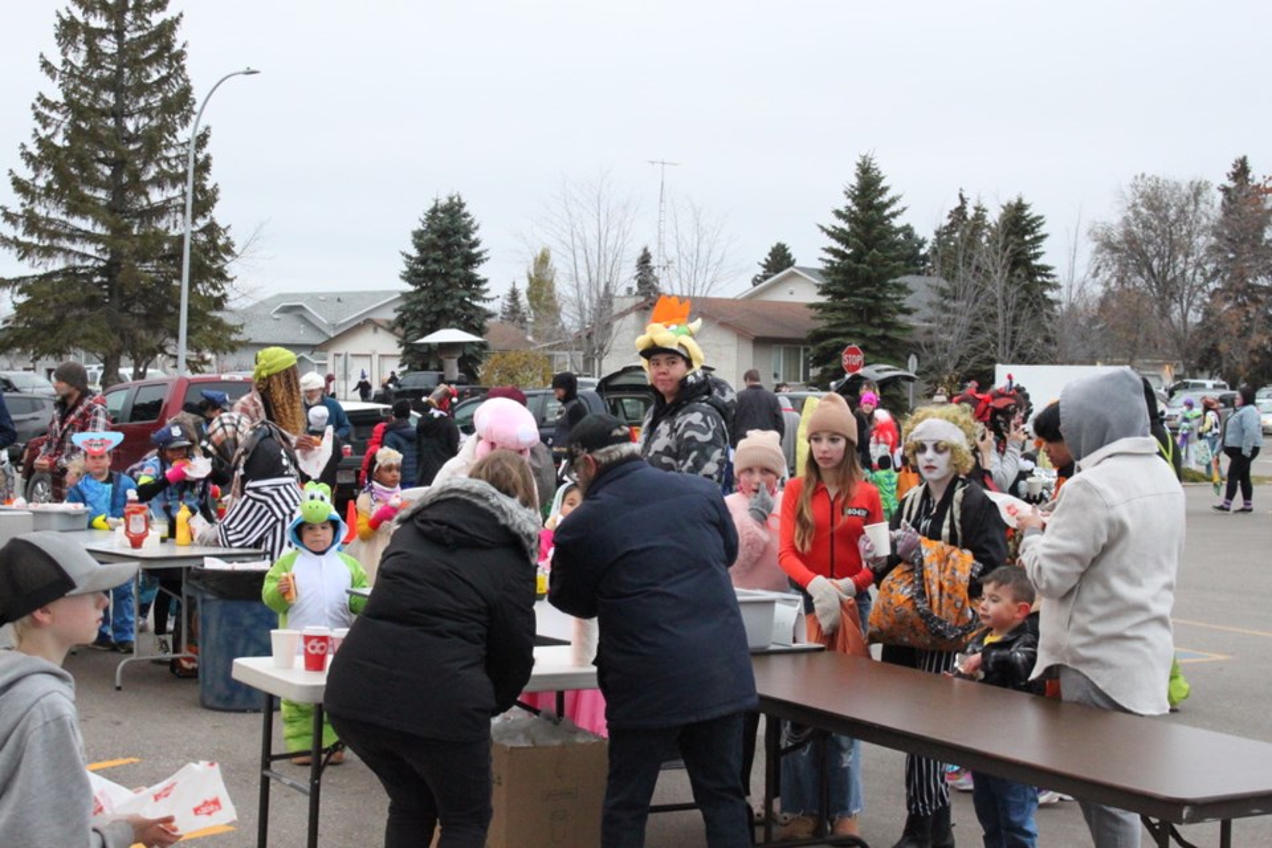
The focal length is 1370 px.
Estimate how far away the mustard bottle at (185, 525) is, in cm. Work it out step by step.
Edges: (184, 504), (184, 546)
Real span ≈ 28.0 cm
Span in pixels = 546 - 504 = 42 px
Depth = focal length * real span / span in pixels = 1370 * 28.0 / 42 = 913.3 cm
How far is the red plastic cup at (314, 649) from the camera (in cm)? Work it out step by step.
Edges: (316, 626), (316, 672)
Real span ≈ 16.7 cm
Span in pixels = 672 - 626 = 46 px
Depth = focal length * real span / span in pixels = 1370 * 16.7 / 46 = 497.4 cm
